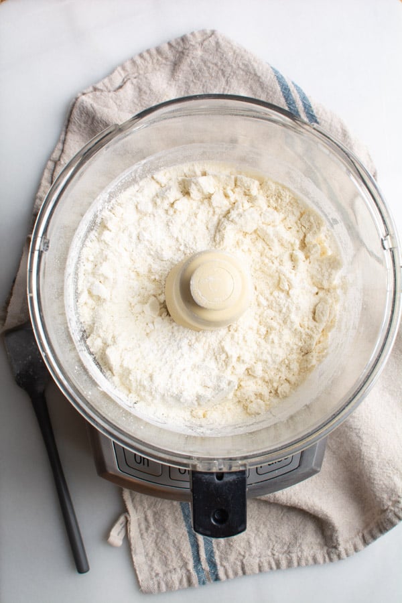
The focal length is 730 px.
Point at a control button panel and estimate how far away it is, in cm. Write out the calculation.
Location: (182, 474)
Edges: (118, 466), (295, 469)
Apparent span = sqrt((295 - 118)^2 + (469 - 466)^2) = 177 px
Actual span ≈ 13.1 cm
Distance = focal length * actual span / apparent span = 730 * 13.1 / 177 = 54.0 cm
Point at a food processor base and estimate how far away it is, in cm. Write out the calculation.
Location: (180, 479)
Edges: (96, 467), (315, 473)
Apparent span = sqrt((315 - 96)^2 + (473 - 467)^2) = 219 px
Actual span ≈ 16.3 cm
Distance = focal length * actual span / apparent span = 730 * 16.3 / 219 = 54.3 cm
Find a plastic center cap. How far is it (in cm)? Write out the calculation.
Location: (208, 290)
Edges: (167, 307), (248, 273)
Apparent span = sqrt((248 - 167)^2 + (307 - 273)^2) = 88 px
Actual span ≈ 5.9 cm
Distance = focal length * actual span / apparent span = 730 * 5.9 / 88 = 48.9 cm
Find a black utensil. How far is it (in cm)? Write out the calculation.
Location: (36, 388)
Edges: (18, 328), (84, 571)
Apparent span = sqrt((84 - 18)^2 + (571 - 328)^2) = 252 px
Actual span ≈ 20.1 cm
Distance = focal length * actual span / apparent span = 730 * 20.1 / 252 = 58.2 cm
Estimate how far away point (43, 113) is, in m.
0.601
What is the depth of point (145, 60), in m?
0.599
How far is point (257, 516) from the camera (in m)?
0.593
